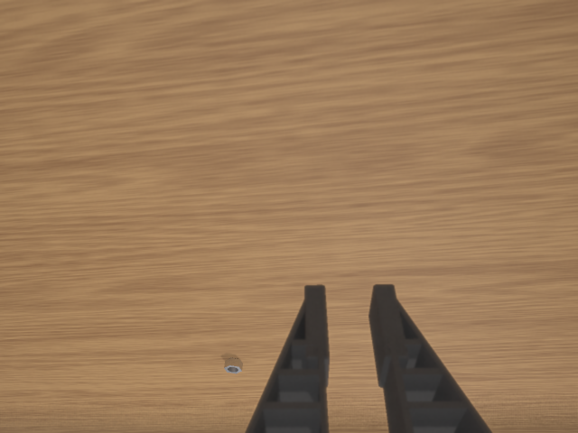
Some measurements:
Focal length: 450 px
Q: For the point at column 453, row 253 and the nut at column 233, row 365, whose distance to the camera is larger?
1: the nut at column 233, row 365
2: the point at column 453, row 253
A: 1: the nut at column 233, row 365
Q: Tell me how far into the scene the point at column 273, row 248 sits, measured from the camera.
1: 164 mm
2: 429 mm
3: 265 mm
A: 3: 265 mm
Q: Depth reading at the point at column 196, row 96?
1: 197 mm
2: 120 mm
3: 45 mm
4: 73 mm
A: 1: 197 mm
Q: Depth reading at the point at column 382, row 98?
1: 193 mm
2: 49 mm
3: 98 mm
4: 25 mm
A: 1: 193 mm
